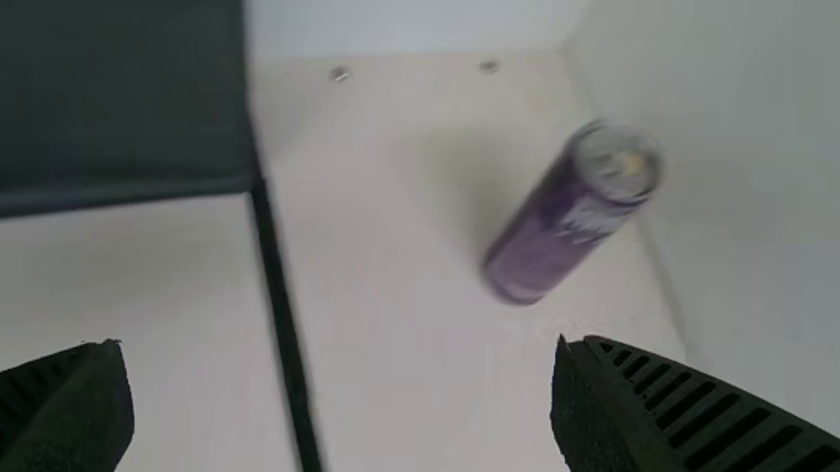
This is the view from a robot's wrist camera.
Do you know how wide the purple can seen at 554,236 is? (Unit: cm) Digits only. 5.2
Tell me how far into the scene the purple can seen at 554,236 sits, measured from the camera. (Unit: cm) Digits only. 38.6
